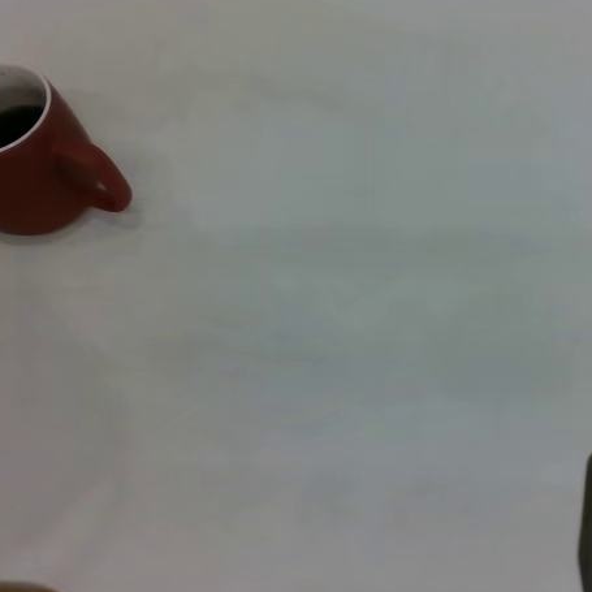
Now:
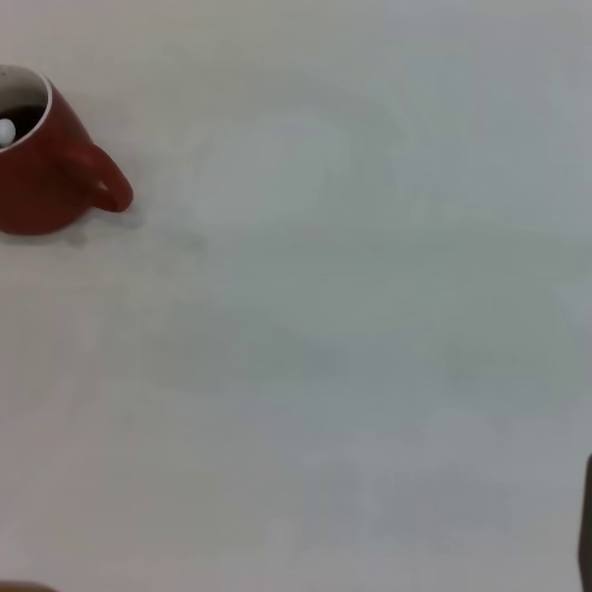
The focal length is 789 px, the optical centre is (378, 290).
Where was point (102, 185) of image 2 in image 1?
[100, 185]
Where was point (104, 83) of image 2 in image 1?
[103, 83]
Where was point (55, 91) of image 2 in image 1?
[54, 91]
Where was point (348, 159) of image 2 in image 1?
[346, 159]
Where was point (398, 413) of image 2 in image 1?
[396, 412]
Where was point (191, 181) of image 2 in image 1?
[190, 181]
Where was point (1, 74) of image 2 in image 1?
[0, 75]
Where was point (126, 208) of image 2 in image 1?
[125, 208]
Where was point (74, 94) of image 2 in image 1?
[73, 93]
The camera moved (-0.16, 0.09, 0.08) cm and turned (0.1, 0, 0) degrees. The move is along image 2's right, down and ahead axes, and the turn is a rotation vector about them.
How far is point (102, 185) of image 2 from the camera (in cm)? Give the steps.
Same point in image 1: (100, 185)
Lens distortion: small
With the camera's turn undone = (100, 185) rotated by (-0.1, 0, 0) degrees = (100, 186)
Disparity in x = 100 - 102 = -2 px, too small to triangulate
Depth ~ 54.3 cm
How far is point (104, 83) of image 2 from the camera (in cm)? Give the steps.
Same point in image 1: (103, 83)
Lens distortion: small
With the camera's turn undone = (103, 83) rotated by (-0.1, 0, 0) degrees = (103, 84)
Disparity in x = 103 - 104 = -1 px, too small to triangulate
Depth ~ 61.8 cm
